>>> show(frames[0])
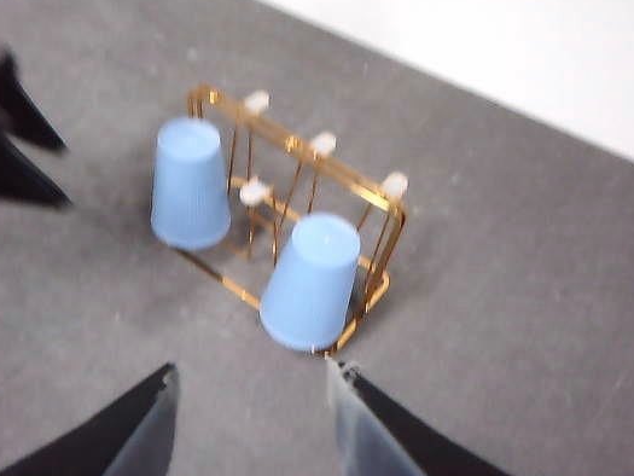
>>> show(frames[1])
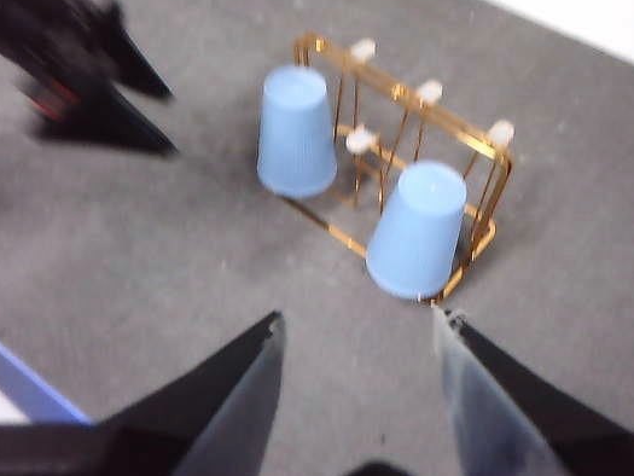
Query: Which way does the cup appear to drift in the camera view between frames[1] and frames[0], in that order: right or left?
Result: left
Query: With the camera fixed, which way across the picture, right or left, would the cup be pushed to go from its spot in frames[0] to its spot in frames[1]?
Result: right
